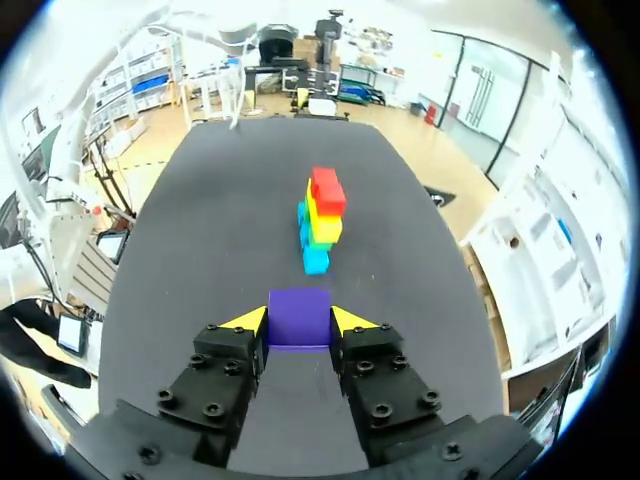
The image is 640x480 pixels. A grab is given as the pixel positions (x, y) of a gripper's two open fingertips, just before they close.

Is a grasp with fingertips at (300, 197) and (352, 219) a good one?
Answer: Yes

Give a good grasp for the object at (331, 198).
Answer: [[298, 204], [351, 204]]

